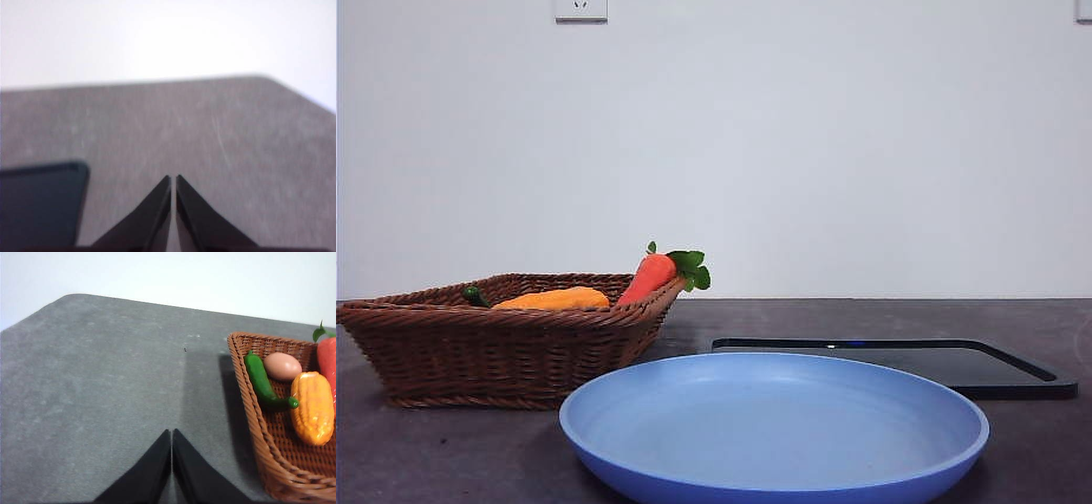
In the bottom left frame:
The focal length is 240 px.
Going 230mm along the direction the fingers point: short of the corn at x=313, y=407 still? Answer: No
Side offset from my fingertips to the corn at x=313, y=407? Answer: Right: 158mm
